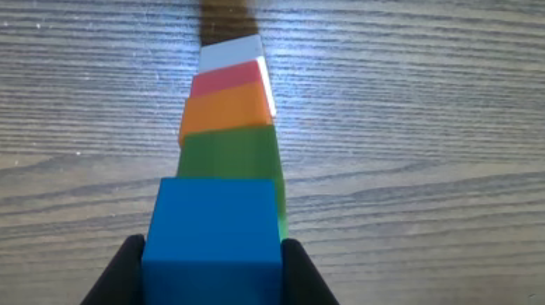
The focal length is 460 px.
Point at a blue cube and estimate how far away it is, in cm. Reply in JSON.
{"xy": [210, 262], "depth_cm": 7.8}
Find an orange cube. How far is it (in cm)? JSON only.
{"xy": [244, 101], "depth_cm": 14.4}
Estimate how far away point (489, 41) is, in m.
0.196
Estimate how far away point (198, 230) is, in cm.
8.5
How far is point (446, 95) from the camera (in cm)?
20.8
